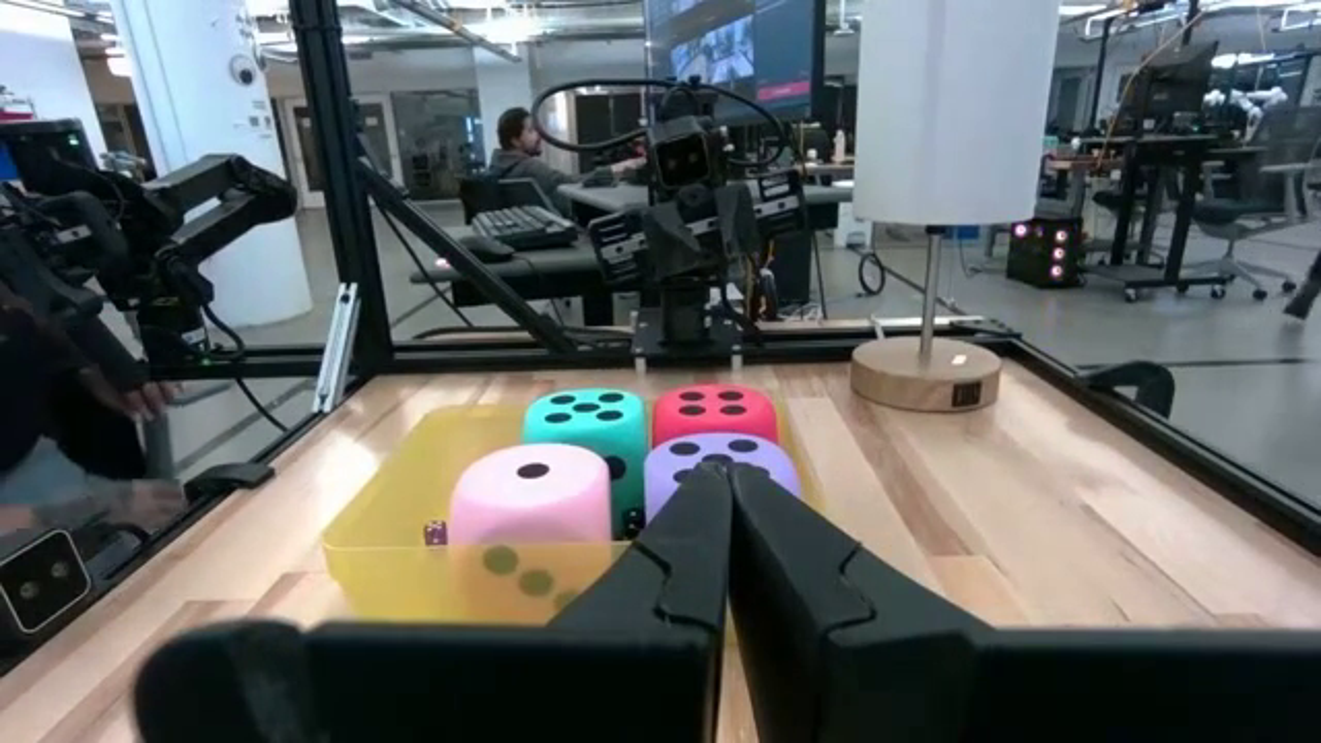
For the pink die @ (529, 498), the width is 79 millimetres.
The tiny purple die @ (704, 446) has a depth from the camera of 374 millimetres.
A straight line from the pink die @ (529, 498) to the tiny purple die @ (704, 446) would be 101 millimetres long.
